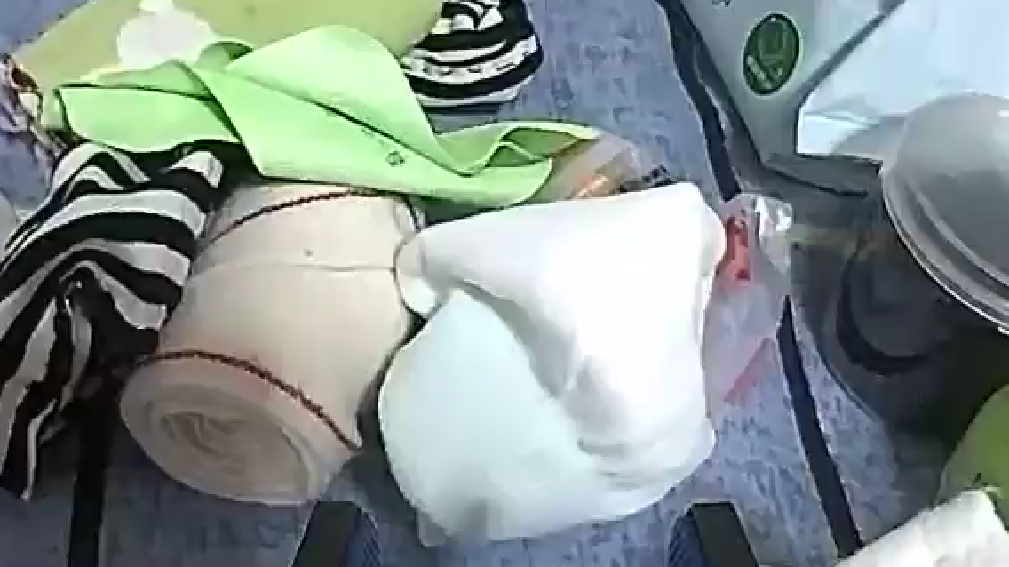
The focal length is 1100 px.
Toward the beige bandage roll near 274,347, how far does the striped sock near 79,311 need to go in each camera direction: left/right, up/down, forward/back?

1.3 inches right / 0.3 inches down / 0.6 inches forward

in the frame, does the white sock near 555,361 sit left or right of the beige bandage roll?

Right

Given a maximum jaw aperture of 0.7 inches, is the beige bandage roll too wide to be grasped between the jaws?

Yes

